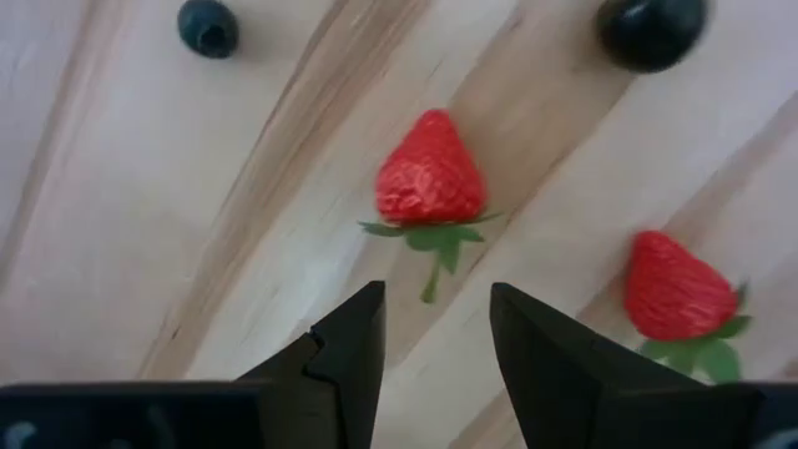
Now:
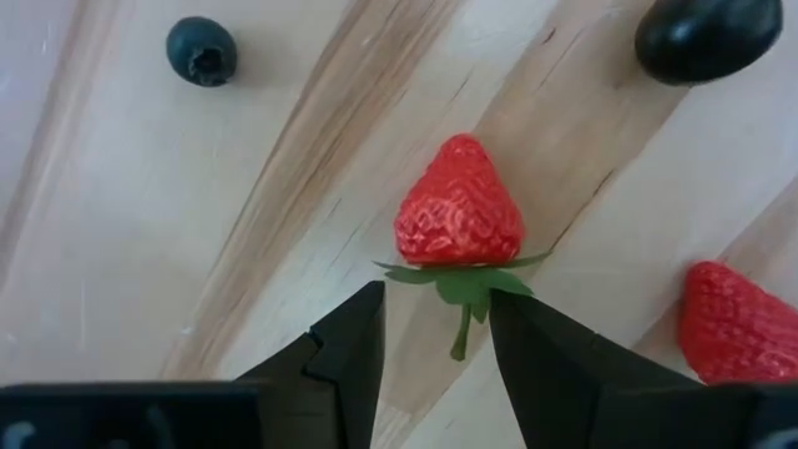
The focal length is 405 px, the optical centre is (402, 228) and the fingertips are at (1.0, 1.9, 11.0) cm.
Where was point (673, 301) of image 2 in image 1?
[621, 265]
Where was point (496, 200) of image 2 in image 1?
[461, 165]
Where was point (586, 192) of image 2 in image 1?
[547, 163]
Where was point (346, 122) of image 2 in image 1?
[334, 96]
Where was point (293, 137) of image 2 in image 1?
[287, 108]
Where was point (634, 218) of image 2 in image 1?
[588, 189]
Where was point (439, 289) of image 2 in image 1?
[411, 241]
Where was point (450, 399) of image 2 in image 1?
[425, 345]
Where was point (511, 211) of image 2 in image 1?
[474, 175]
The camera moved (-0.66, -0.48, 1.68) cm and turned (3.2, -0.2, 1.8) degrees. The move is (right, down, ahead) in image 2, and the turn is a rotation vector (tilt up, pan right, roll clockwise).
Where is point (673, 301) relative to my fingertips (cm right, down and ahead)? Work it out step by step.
Match in image 1: (621, 265)
Lens distortion: small
Corrected for the turn = (621, 265) rotated by (-3.2, 0.2, -1.8) degrees = (626, 281)
Parallax in x = 626 - 673 = -47 px
Pixels from centre = 626 - 402 = 224 px
Depth = (focal length · move right - pixels from centre · move ahead) / parallax = (405 · (-0.66) - 224 · 1.68) / (-47) = (-267.3 - 376.32) / (-47) = -643.62 / (-47) = 13.7 cm
Right of the camera = (x - centre x) · depth / focal length = (673 - 402) · 13.7 / 405 = 9.2 cm
Down from the camera = (y - centre y) · depth / focal length = (301 - 228) · 13.7 / 405 = 2.5 cm
Offset = (right, down, depth) - fingertips = (9.2, 2.5, 13.7) - (1.0, 1.9, 11.0) = (8.2, 0.6, 2.7) cm
Between the fingers? no
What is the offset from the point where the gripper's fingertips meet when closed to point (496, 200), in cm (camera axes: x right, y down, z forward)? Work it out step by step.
Match in image 1: (461, 165)
Lens distortion: small
Corrected for the turn = (461, 165) rotated by (-3.2, 0.2, -1.8) degrees = (460, 186)
Parallax in x = 460 - 496 = -36 px
Pixels from centre = 460 - 402 = 58 px
Depth = (focal length · move right - pixels from centre · move ahead) / parallax = (405 · (-0.66) - 58 · 1.68) / (-36) = (-267.3 - 97.44) / (-36) = -364.74 / (-36) = 10.1 cm
Right of the camera = (x - centre x) · depth / focal length = (496 - 402) · 10.1 / 405 = 2.3 cm
Down from the camera = (y - centre y) · depth / focal length = (200 - 228) · 10.1 / 405 = -0.7 cm
Offset = (right, down, depth) - fingertips = (2.3, -0.7, 10.1) - (1.0, 1.9, 11.0) = (1.3, -2.6, -0.9) cm
Between the fingers? no
